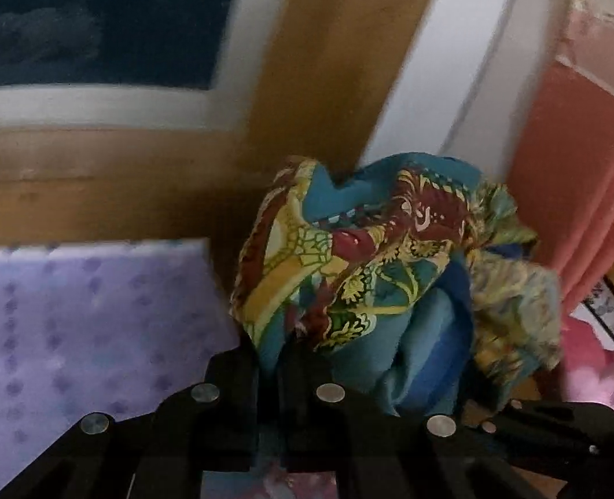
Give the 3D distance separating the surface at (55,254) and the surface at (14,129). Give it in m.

0.137m

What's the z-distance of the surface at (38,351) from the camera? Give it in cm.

20.8cm

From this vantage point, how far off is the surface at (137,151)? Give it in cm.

30.4cm

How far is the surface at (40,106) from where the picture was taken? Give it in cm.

25.1cm

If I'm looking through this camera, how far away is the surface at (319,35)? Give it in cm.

27.9cm

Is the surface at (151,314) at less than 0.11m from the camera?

No

